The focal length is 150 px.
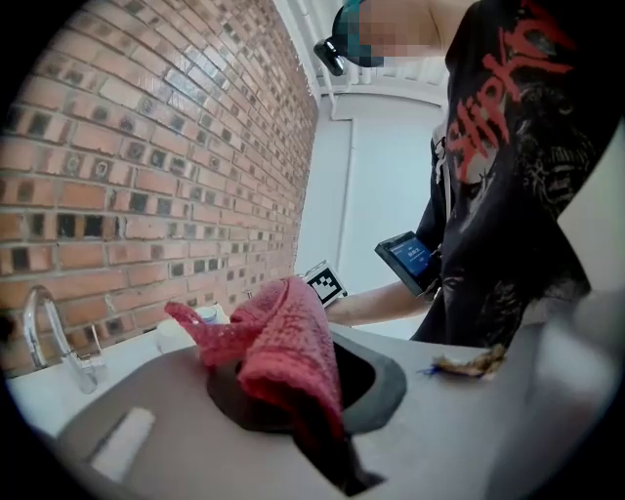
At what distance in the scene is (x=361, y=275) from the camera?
1199mm

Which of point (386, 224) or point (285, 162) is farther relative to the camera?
point (386, 224)

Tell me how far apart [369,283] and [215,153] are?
1.283 m

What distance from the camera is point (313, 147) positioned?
1279mm

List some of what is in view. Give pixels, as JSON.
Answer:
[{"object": "cloth", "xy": [282, 343]}]

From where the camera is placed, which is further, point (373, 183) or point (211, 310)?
point (373, 183)

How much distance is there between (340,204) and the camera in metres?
1.234

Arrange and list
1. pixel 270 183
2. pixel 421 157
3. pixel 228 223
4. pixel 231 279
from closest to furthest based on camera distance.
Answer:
pixel 228 223
pixel 231 279
pixel 270 183
pixel 421 157

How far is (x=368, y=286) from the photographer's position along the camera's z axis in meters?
1.187

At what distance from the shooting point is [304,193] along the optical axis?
50.56 inches

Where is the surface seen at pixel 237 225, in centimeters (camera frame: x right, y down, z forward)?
(-33.8, -10.6, 60.3)

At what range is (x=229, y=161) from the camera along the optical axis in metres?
0.475

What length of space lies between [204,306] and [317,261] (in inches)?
37.16

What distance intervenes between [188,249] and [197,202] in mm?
155

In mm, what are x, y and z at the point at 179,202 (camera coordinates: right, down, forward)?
(-400, -138, 336)

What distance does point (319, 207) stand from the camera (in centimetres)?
128.1

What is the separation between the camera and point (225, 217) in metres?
0.524

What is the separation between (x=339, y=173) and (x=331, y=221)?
44.4 cm
